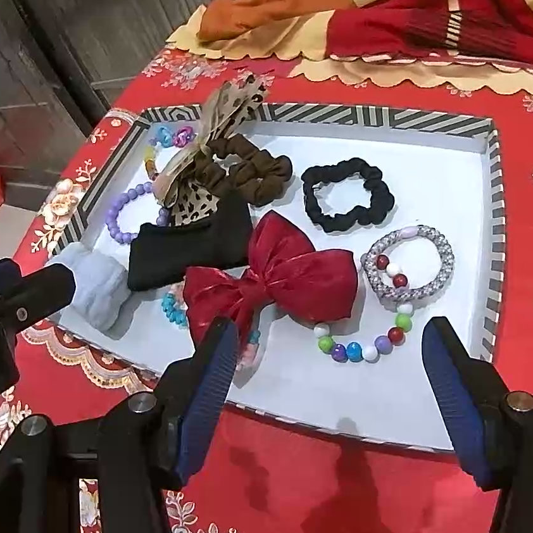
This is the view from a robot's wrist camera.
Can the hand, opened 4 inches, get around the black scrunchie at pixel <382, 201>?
Yes

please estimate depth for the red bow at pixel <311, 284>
9.0 inches

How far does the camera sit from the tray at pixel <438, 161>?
11.6 inches

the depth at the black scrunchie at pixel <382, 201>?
10.7 inches

